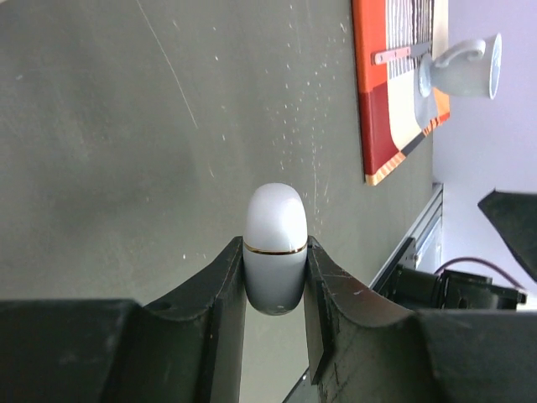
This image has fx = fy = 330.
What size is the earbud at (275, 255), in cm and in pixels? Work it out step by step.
True size ≈ 4.8 cm
Endpoints: (275, 183), (275, 315)
Size in the image = 315 - 183 = 132 px
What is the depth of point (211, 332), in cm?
7.1
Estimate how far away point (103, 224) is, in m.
0.159
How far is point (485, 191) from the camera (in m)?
0.655
